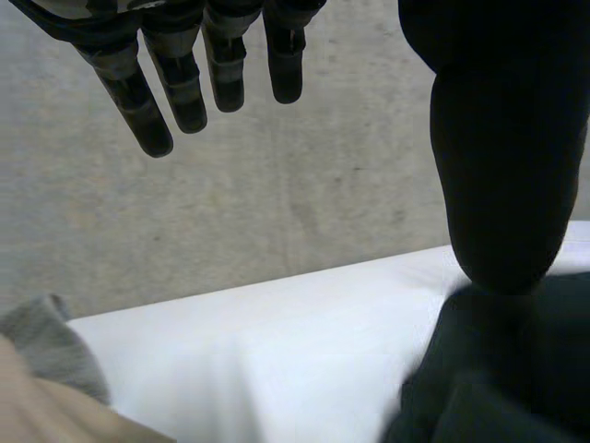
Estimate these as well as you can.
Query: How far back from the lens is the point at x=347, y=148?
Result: Approx. 0.626 meters.
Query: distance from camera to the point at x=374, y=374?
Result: Approx. 0.300 meters.
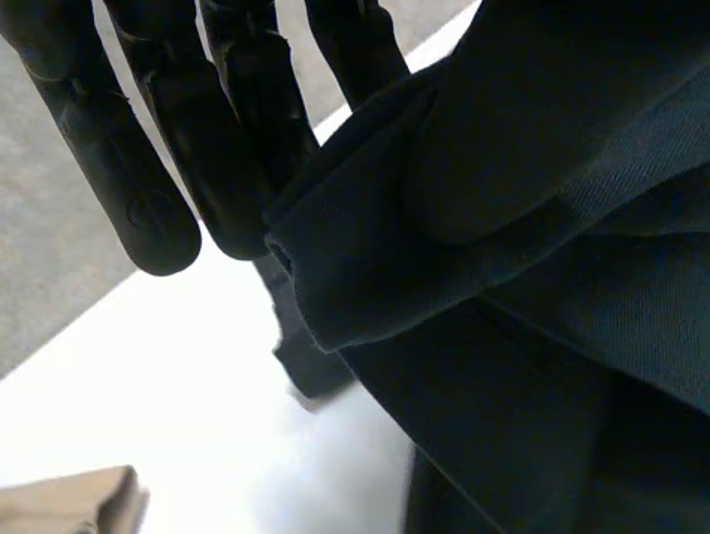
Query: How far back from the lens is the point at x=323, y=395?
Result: Approx. 0.262 meters.
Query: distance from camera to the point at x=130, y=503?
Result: Approx. 0.250 meters.
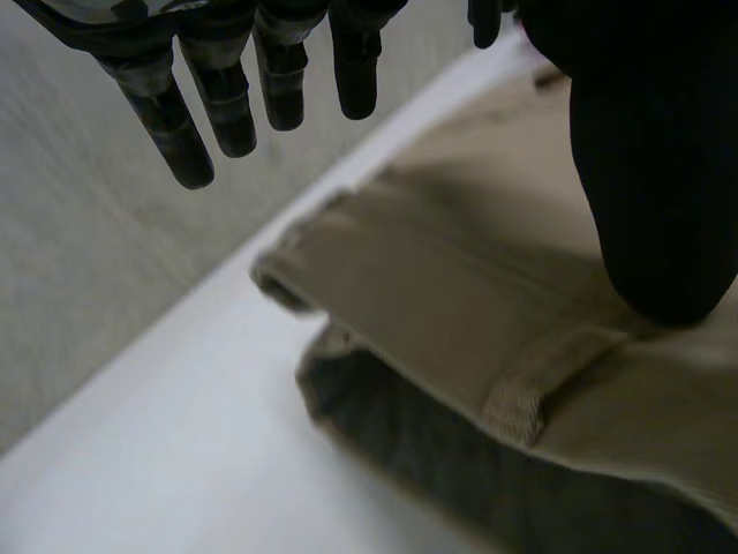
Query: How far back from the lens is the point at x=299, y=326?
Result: Approx. 0.333 meters.
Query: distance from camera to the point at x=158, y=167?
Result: Approx. 0.571 meters.
